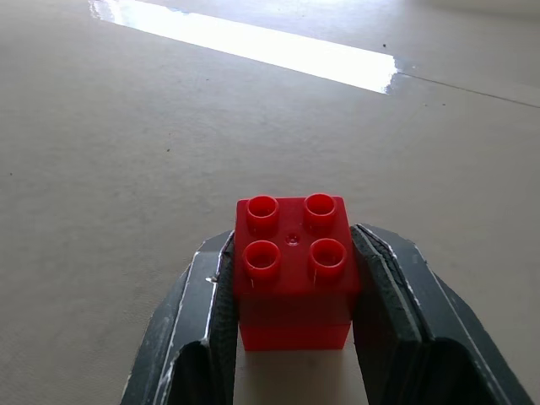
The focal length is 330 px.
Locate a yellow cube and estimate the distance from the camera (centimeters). not visible
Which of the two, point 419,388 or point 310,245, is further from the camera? point 310,245
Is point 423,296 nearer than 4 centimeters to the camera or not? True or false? false
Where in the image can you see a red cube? 293,270
